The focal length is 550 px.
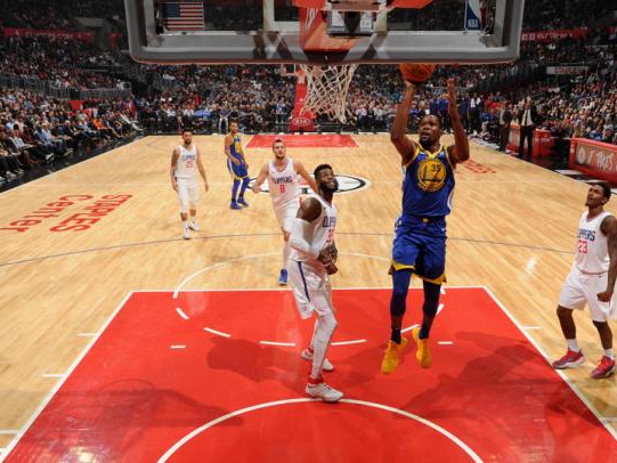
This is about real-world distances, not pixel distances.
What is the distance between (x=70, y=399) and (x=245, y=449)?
1.65 metres

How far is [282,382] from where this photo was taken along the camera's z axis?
182 inches

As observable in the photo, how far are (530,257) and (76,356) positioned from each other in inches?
243

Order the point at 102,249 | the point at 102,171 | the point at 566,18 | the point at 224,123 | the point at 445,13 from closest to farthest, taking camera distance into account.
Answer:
the point at 445,13 → the point at 102,249 → the point at 102,171 → the point at 224,123 → the point at 566,18

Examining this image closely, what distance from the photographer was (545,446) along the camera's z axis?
3.83 m

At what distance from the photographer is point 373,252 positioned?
26.9 feet

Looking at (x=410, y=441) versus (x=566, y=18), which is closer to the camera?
(x=410, y=441)

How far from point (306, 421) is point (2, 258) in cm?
612

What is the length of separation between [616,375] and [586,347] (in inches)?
20.3

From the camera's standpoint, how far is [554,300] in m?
6.41

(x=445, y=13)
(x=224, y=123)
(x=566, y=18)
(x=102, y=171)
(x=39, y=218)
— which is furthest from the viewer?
(x=566, y=18)

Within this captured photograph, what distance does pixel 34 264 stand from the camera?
25.7 ft

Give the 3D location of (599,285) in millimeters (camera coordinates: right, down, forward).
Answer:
(2417, 450, 4544)

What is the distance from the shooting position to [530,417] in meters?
4.15

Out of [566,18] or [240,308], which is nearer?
[240,308]

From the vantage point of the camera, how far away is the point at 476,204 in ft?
37.2

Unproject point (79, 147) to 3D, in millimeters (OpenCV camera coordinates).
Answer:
(-8248, -3015, 19566)

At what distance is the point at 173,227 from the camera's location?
9.69m

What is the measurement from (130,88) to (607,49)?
1015 inches

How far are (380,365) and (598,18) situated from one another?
1389 inches

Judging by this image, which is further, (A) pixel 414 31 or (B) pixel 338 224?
(B) pixel 338 224

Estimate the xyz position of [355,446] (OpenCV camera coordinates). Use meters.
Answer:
(0.33, 1.50, 3.81)

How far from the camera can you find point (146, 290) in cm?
675
